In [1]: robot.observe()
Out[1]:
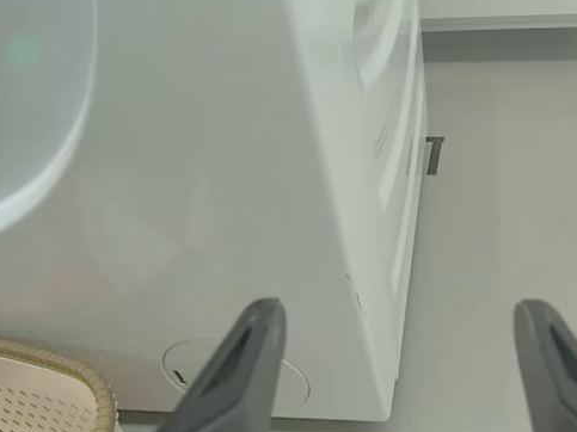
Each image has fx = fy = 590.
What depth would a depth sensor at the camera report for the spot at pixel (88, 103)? 10.7 inches
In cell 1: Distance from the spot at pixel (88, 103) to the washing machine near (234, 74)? 2.7 inches
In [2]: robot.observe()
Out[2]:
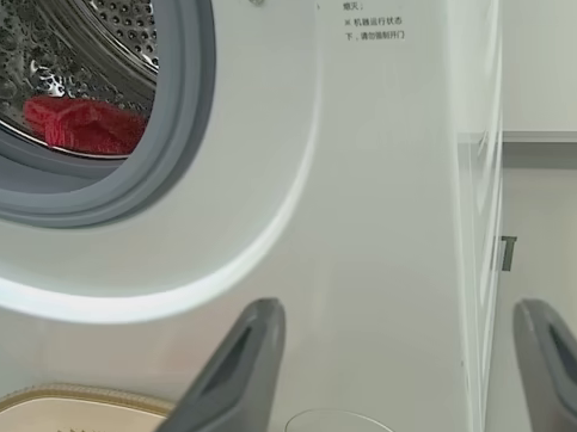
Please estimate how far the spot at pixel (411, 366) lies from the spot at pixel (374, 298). 2.5 inches
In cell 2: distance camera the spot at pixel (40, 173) 17.8 inches
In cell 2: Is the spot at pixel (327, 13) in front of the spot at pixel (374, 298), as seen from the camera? Yes
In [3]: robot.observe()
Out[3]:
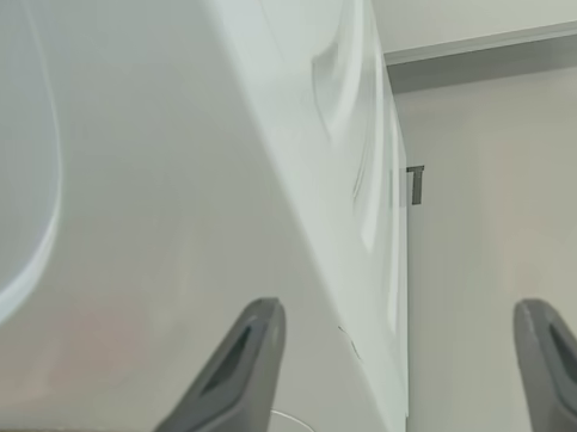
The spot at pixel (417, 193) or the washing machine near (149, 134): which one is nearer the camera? The washing machine near (149, 134)
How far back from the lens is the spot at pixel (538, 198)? 24.4 inches
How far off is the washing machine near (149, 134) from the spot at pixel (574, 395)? 8.0 inches
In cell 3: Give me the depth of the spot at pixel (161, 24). 8.6 inches
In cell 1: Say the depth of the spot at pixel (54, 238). 13.4 inches
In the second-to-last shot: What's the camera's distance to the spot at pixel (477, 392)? 16.8 inches
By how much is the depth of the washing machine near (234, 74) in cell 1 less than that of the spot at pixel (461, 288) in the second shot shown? 3.4 inches
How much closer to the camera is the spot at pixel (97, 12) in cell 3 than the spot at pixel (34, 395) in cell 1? 8.2 inches
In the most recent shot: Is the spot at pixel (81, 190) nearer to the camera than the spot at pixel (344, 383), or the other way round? The spot at pixel (81, 190)
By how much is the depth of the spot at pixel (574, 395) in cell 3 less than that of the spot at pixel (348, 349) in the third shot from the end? 11.3 inches
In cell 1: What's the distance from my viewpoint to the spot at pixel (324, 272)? 12.5 inches
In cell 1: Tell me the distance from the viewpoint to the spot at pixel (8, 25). 10.8 inches
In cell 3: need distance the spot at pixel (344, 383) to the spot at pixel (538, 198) 15.0 inches
